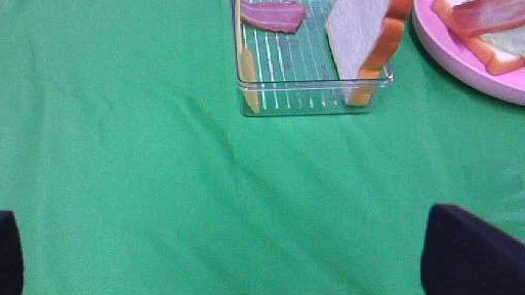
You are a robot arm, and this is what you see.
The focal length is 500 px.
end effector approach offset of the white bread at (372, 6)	31.5 centimeters
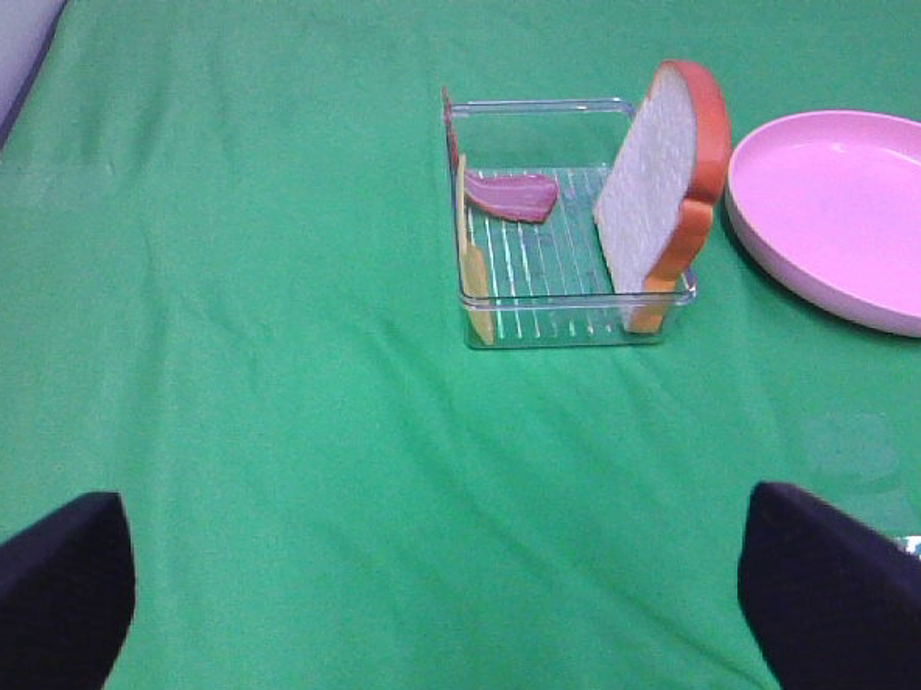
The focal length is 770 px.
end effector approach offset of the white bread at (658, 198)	32.1 centimeters
